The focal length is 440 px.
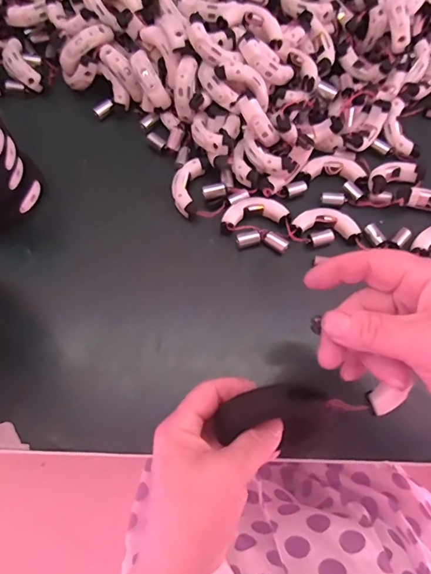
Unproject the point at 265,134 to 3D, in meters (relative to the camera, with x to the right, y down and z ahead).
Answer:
(0.042, -0.129, 0.375)

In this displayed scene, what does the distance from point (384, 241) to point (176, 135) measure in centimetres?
20.3

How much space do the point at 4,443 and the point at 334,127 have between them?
364 mm

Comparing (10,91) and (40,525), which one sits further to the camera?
(40,525)

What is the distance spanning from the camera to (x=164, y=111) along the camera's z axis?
0.410 meters

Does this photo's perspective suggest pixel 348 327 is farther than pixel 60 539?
No

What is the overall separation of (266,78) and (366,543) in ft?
1.315

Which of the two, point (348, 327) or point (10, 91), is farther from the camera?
point (10, 91)

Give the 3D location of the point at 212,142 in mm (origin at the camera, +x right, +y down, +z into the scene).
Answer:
(-3, -124, 380)

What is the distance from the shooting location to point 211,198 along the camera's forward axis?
38.1 centimetres

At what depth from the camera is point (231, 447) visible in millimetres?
250

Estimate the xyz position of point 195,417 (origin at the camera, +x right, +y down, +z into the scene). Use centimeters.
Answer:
(-1.2, 7.7, 26.3)

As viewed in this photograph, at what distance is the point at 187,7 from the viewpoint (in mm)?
395

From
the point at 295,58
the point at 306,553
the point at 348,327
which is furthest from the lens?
the point at 295,58

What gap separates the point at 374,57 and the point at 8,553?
49.41 inches

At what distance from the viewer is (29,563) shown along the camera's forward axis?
1.075 metres

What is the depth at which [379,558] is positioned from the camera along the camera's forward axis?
35.1cm

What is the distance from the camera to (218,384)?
0.276 meters

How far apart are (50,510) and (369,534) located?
99.2 centimetres

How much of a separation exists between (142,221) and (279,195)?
13.0cm

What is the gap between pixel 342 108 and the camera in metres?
0.396

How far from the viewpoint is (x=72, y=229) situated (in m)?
0.402

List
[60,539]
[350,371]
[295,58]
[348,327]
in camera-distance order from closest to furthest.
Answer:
[348,327]
[350,371]
[295,58]
[60,539]
